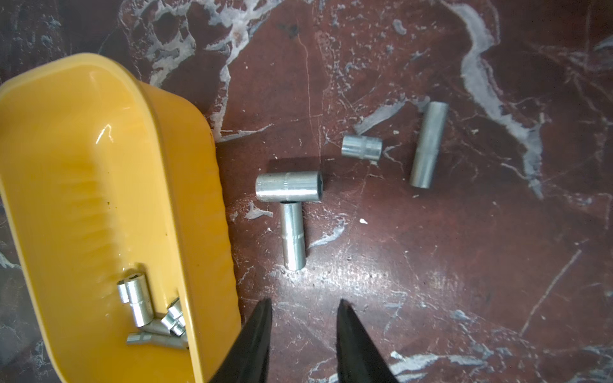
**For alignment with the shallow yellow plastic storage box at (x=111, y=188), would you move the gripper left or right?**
left

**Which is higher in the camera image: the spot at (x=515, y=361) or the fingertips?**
the fingertips

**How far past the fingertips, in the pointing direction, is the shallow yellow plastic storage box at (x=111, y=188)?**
about 133 mm

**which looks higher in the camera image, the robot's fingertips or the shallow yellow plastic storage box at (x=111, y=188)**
the shallow yellow plastic storage box at (x=111, y=188)

